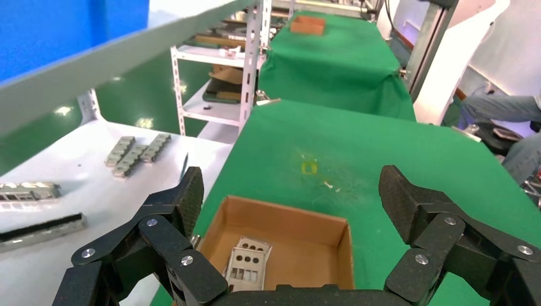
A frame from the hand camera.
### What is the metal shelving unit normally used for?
It is normally used for storing things.

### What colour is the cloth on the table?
The cloth on the table is green.

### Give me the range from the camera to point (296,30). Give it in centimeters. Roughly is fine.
151

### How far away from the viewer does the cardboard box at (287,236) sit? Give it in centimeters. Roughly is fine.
42

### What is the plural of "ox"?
Oxen

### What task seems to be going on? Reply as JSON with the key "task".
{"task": "moving grey parts into or out of an open box"}

